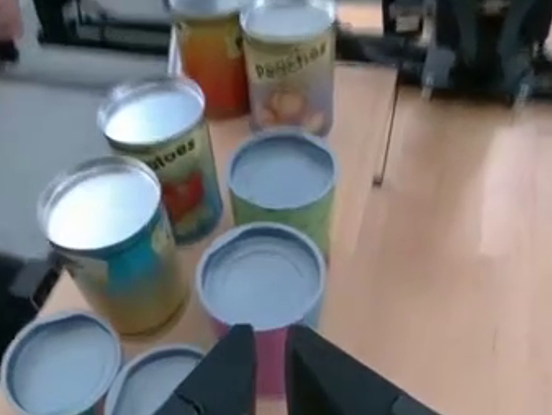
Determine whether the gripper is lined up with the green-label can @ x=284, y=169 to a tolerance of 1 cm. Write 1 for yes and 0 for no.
0

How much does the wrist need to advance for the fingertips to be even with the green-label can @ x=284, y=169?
~21.1 cm

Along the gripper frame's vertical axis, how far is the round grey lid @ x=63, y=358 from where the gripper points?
down: 8.8 cm

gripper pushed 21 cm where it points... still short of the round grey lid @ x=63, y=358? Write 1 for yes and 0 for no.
0

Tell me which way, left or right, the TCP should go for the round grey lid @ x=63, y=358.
left

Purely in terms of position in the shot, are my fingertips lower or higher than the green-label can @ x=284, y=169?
lower

